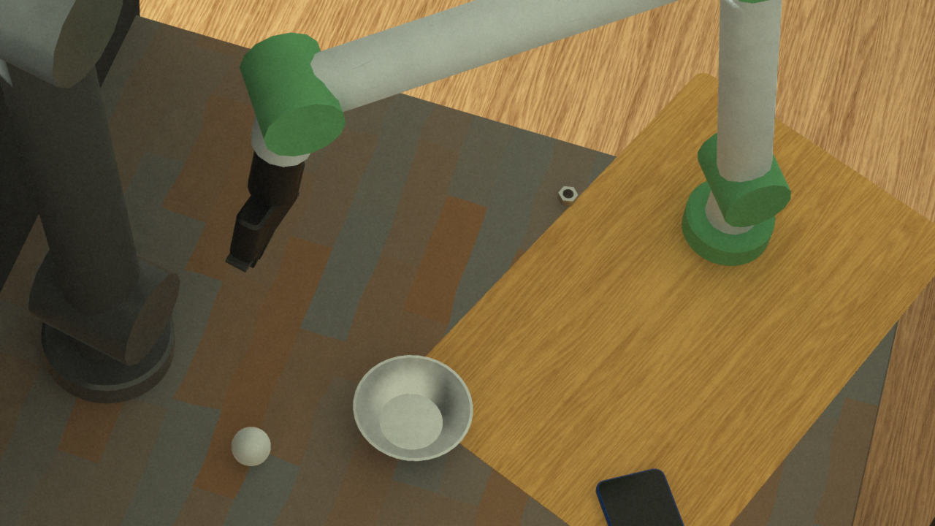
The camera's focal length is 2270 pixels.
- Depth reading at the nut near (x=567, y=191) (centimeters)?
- Approx. 252 centimeters
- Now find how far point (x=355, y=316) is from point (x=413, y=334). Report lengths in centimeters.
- Approx. 7 centimeters
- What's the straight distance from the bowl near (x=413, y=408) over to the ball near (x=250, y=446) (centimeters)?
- Approx. 18 centimeters
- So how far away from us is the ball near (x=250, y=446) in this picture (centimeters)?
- Approx. 228 centimeters
